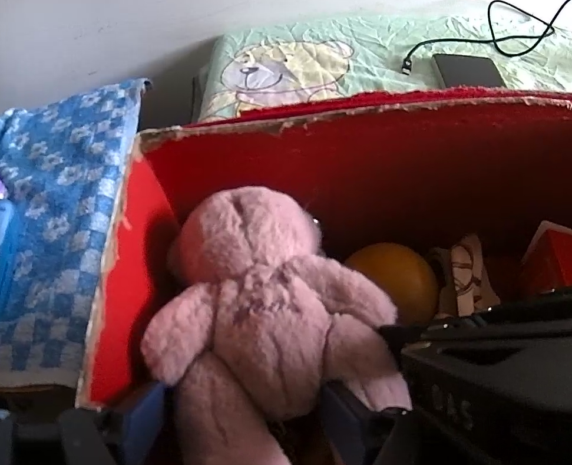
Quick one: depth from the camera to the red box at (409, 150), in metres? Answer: approx. 0.204m
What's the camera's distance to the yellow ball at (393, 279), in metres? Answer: approx. 0.213m
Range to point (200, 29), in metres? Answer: approx. 0.567m
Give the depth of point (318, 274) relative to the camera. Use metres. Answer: approx. 0.176m
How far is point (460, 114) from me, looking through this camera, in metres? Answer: approx. 0.190m
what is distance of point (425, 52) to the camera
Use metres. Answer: approx. 0.473m
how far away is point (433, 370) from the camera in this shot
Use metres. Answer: approx. 0.087m
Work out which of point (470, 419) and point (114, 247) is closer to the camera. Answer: point (470, 419)
